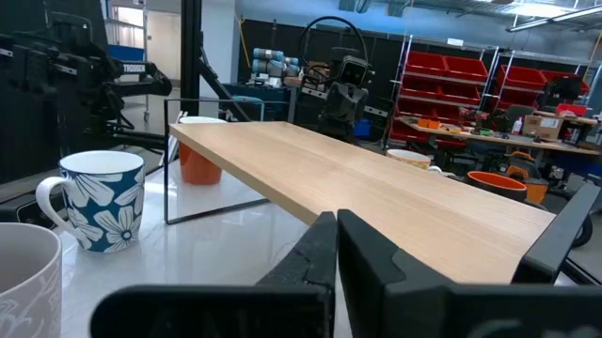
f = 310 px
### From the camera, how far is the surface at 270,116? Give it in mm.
2636 millimeters from the camera.

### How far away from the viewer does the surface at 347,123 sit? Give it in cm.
Its depth is about 53.3 centimeters.

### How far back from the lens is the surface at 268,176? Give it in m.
I'd say 0.241 meters.

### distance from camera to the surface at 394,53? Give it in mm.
3698 millimeters or so.

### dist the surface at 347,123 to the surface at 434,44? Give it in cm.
Somewhere around 364.4 centimeters.

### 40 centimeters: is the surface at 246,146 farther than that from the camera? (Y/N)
N.

